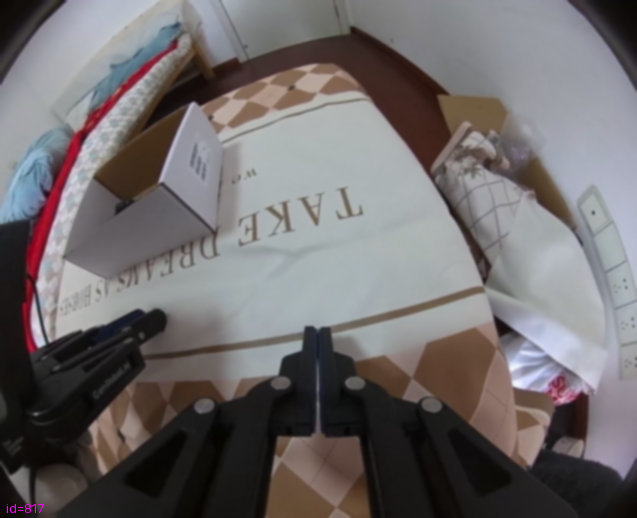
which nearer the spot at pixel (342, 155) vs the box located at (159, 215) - The box located at (159, 215).
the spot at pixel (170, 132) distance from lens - 19.7 cm.
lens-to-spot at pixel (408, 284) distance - 14.8 cm.
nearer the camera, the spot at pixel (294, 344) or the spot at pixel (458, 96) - The spot at pixel (294, 344).
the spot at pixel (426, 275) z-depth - 14.7 cm.
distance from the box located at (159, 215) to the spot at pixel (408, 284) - 18.4 cm.
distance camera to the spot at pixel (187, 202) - 15.7 cm.
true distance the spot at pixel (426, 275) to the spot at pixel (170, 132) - 27.5 cm.
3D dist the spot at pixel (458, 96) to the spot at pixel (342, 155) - 57.3 cm.
